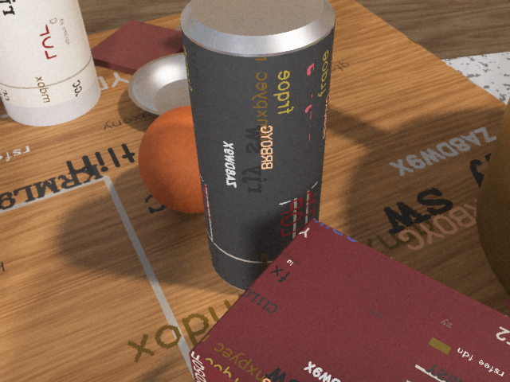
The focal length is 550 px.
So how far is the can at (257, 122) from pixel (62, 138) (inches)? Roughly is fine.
8
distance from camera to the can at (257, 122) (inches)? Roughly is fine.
7
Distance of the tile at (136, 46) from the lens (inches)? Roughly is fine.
17
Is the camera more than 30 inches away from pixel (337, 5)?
no
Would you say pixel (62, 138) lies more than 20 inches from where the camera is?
no
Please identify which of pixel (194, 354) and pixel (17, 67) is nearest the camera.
pixel (194, 354)
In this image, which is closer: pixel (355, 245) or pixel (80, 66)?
pixel (355, 245)
